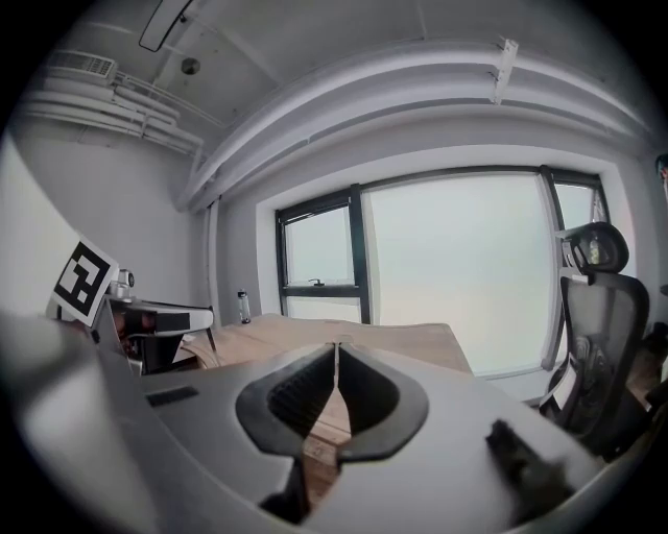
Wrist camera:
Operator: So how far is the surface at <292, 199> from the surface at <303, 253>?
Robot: 0.562 m
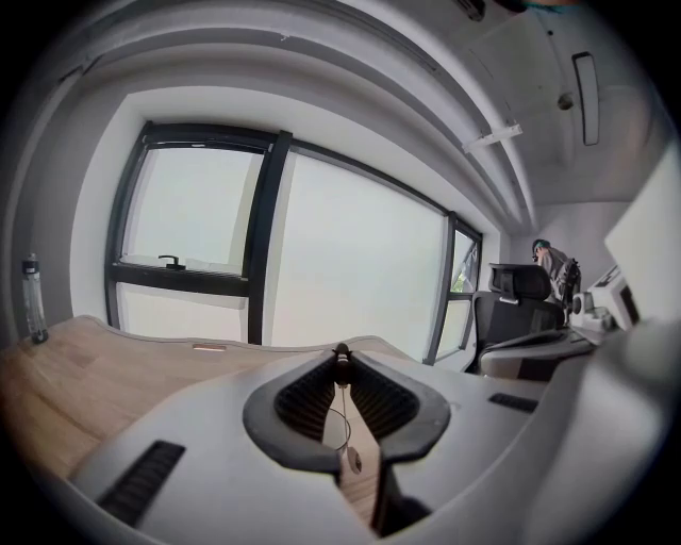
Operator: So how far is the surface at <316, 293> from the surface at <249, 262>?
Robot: 0.435 m
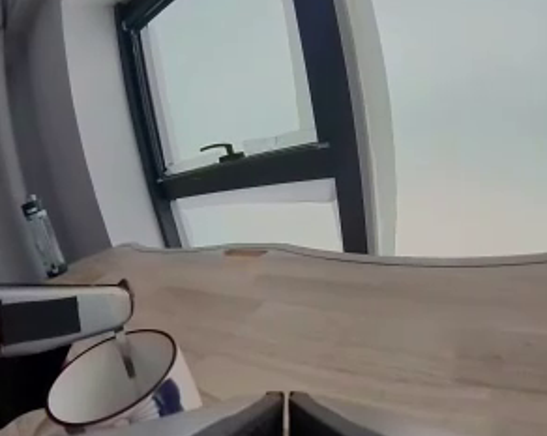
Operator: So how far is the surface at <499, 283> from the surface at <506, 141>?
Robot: 0.508 m
